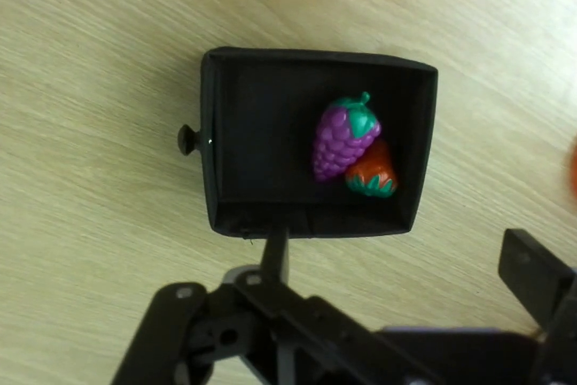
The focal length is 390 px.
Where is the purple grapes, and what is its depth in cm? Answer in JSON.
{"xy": [339, 141], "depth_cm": 30.5}
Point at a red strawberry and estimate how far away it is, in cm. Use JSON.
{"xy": [373, 164], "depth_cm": 32.0}
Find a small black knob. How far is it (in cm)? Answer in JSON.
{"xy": [186, 140], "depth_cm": 30.1}
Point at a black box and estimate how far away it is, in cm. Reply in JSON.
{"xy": [265, 128], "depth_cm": 33.8}
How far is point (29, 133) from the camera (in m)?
0.317
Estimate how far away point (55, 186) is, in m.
0.336
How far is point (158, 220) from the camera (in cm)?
36.2
